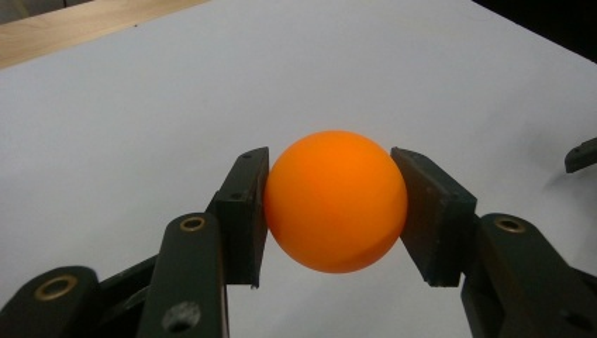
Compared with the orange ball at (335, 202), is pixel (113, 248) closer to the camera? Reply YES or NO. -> NO
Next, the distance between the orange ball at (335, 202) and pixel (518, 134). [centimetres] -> roughly 29.4 centimeters
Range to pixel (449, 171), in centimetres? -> roughly 25.5 centimeters
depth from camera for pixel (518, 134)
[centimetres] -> roughly 28.8 centimeters
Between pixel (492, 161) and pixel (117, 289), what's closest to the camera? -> pixel (117, 289)
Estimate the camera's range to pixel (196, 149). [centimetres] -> roughly 23.6 centimeters
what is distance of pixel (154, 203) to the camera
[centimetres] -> roughly 20.7 centimeters
